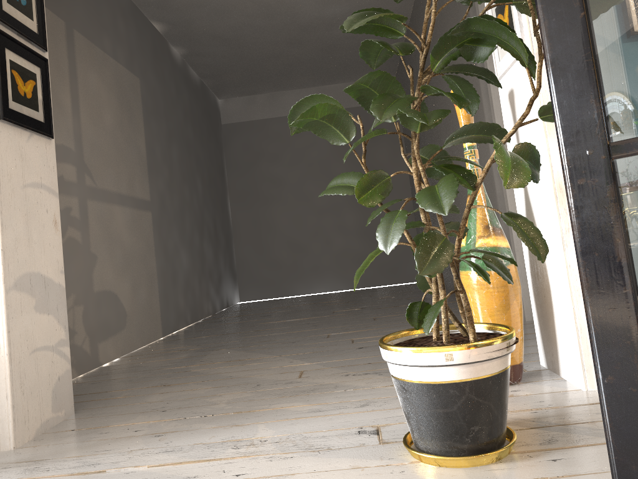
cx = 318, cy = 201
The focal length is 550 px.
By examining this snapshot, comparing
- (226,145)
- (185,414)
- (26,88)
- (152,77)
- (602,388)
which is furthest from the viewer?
(226,145)

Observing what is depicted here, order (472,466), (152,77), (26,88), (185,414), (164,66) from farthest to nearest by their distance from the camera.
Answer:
(164,66)
(152,77)
(26,88)
(185,414)
(472,466)

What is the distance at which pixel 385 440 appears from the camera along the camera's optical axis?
157 centimetres

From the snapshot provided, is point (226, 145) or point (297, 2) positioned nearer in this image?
point (297, 2)

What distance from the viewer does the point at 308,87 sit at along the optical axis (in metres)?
8.11

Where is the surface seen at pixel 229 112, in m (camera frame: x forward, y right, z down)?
(8.19, -1.33, -1.32)

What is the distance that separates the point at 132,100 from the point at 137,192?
80 centimetres

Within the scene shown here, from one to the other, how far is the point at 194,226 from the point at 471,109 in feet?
15.7

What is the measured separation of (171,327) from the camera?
492 centimetres

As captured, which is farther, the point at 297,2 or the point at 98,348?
the point at 297,2

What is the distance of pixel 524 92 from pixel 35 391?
7.01ft

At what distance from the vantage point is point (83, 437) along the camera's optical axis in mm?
1967

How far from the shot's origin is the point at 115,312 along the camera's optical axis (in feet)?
12.6

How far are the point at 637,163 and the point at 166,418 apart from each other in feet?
6.01

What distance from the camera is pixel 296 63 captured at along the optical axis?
706 cm

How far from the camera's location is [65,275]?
10.6 feet

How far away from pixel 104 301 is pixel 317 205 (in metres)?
4.56

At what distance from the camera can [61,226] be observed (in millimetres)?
3264

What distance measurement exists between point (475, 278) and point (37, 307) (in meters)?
1.68

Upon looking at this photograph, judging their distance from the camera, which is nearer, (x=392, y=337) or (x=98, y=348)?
(x=392, y=337)

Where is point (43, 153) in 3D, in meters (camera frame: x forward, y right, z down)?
(2.33, -1.16, -0.20)

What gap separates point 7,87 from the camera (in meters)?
2.12

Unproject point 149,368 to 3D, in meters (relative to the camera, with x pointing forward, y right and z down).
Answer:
(3.23, -0.99, 0.98)
